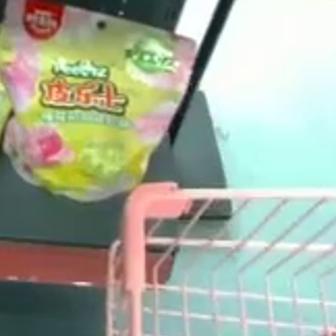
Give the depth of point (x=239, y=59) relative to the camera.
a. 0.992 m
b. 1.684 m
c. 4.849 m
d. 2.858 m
b
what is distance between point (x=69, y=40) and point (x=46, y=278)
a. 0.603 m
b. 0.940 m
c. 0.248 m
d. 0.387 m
c
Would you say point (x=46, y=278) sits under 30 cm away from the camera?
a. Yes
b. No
b
